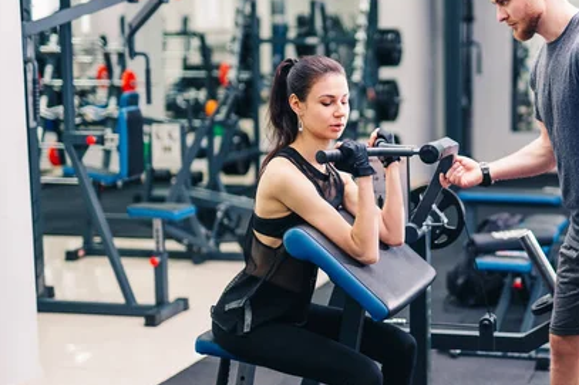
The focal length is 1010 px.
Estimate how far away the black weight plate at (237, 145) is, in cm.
795.3
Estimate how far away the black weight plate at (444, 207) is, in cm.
298.2
